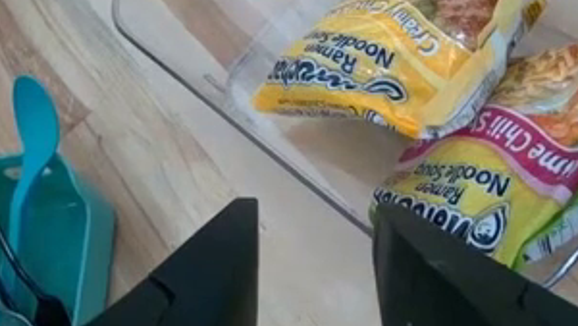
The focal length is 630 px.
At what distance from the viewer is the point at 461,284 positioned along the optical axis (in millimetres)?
74

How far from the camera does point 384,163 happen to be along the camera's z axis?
35.2 cm

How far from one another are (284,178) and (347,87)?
99 mm

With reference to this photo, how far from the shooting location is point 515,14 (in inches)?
10.67

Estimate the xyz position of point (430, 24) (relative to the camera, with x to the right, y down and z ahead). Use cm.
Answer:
(6.3, -6.2, 28.0)

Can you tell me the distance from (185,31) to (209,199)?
13.3 cm

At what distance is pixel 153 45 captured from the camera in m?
0.45

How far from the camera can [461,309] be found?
7.1 centimetres

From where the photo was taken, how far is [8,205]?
390 millimetres

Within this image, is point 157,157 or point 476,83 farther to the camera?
point 157,157

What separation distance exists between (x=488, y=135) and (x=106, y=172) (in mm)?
260

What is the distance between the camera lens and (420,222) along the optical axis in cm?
9.5

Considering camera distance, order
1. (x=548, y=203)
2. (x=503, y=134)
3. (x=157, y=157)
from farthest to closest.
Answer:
(x=157, y=157)
(x=503, y=134)
(x=548, y=203)

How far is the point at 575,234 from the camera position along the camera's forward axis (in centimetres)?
21.1

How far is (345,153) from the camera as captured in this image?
362mm

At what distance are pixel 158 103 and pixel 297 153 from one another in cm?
11.4

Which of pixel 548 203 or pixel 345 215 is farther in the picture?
pixel 345 215

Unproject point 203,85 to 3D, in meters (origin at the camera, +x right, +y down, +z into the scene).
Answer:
(-0.058, -0.052, 0.418)

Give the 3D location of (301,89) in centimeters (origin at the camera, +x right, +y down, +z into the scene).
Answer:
(0.6, -3.6, 30.7)

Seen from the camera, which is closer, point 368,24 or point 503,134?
point 503,134

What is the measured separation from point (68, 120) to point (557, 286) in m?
0.34

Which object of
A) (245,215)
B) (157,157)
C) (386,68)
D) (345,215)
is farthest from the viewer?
(157,157)

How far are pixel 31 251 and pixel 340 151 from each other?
199 mm
